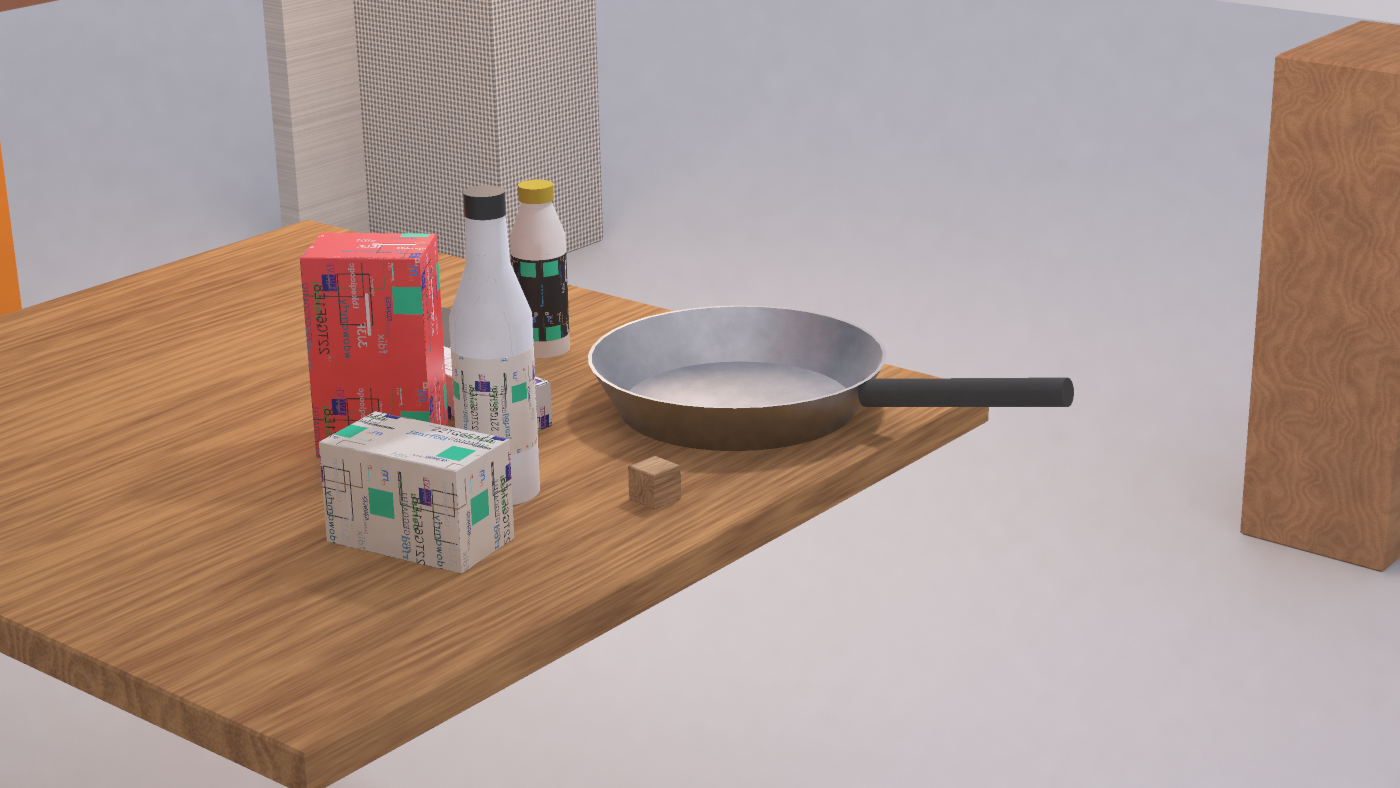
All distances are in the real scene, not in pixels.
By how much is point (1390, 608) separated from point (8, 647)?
73.54 inches

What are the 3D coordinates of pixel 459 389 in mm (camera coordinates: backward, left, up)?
(-1663, 174, 3)

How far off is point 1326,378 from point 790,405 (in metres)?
1.377

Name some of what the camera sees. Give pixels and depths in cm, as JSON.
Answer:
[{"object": "box", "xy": [417, 491], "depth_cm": 157.3}, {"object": "bottle", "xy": [494, 342], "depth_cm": 163.9}]

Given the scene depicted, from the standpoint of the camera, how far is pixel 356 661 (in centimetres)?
146.1

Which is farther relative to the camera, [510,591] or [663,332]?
[663,332]

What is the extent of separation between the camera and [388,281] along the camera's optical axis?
1719 millimetres

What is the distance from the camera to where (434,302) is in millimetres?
1766

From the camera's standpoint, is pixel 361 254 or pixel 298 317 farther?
pixel 298 317

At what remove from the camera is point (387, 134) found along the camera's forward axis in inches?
166.66

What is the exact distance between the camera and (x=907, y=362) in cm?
370.1

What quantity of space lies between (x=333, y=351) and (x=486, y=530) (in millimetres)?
234

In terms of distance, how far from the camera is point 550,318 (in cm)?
196.8

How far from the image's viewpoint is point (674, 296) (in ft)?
13.226

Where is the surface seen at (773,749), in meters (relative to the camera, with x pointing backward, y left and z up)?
(-2.556, -0.082, -0.395)

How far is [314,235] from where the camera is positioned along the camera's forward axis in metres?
2.327

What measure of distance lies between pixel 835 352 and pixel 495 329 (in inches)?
14.98

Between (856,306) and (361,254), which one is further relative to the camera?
(856,306)
